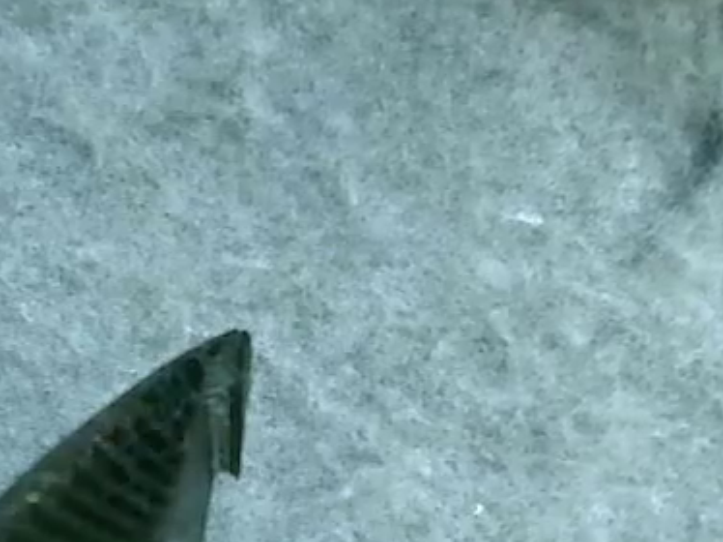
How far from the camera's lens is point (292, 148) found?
0.17 metres

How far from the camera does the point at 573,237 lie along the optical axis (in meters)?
0.17

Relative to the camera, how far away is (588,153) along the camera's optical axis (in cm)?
16.7

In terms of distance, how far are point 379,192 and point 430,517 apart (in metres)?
0.06

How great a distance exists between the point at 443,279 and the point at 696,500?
0.07 m

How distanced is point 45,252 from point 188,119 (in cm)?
3.8

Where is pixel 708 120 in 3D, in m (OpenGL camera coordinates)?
(0.066, 0.029, -0.167)

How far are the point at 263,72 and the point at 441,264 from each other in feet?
0.16

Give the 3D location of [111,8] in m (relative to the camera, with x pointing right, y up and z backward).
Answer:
(-0.047, 0.050, -0.160)

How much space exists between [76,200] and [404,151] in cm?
6.4

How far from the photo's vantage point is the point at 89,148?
0.16 meters

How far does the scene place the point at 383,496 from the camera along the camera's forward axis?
173mm

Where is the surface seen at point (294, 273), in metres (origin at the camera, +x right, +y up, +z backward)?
(-0.013, -0.001, -0.167)

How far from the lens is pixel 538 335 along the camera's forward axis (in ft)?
0.56

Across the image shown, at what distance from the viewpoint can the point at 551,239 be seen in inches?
6.64

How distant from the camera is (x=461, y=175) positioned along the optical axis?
0.547 feet

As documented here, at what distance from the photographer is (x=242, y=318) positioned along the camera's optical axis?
168 millimetres

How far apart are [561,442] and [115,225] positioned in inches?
3.75
